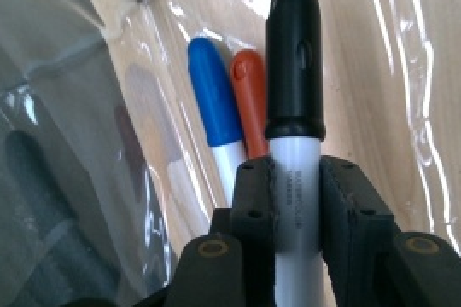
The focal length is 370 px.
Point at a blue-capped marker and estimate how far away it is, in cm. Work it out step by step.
Position in the image: (212, 101)
Edge pixels: (204, 124), (237, 115)
Apparent size = √((237 − 204)² + (124 − 115)²) = 34 px
Actual size ≈ 1.5 cm
Depth = focal length × actual size ÷ apparent size = 370 × 1.5 ÷ 34 = 16.3 cm
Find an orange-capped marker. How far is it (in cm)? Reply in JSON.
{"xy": [251, 87], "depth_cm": 15.4}
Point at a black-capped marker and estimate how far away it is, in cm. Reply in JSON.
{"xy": [294, 67], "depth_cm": 9.8}
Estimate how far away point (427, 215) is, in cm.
16.1
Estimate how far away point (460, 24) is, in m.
0.140
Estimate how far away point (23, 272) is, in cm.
19.6
